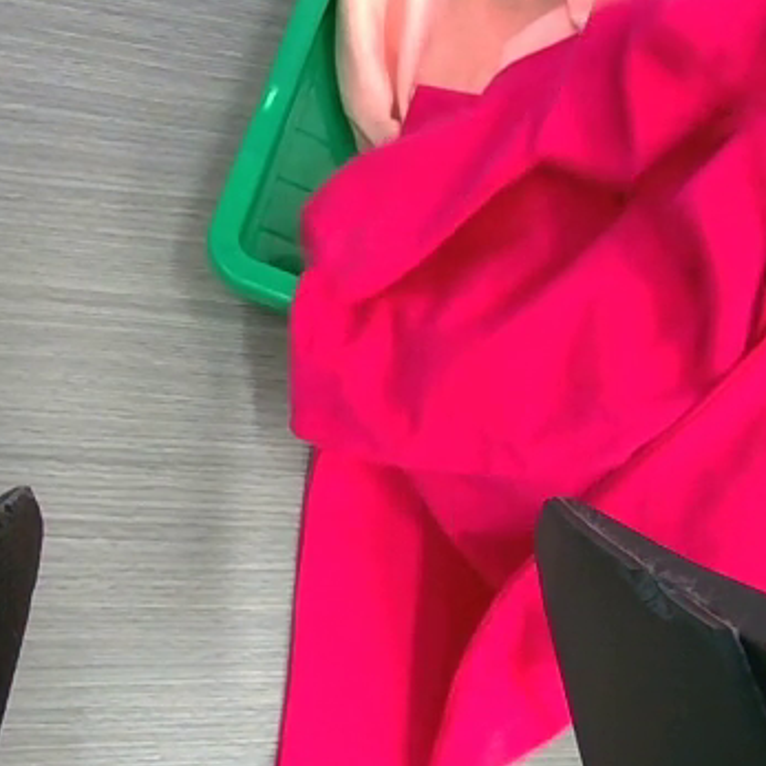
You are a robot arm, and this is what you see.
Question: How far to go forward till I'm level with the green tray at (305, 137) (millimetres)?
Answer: Around 263 mm to go.

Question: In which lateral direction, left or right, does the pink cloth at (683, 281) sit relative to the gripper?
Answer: right

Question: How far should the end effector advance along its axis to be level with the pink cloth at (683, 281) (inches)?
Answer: Still 4.0 in.

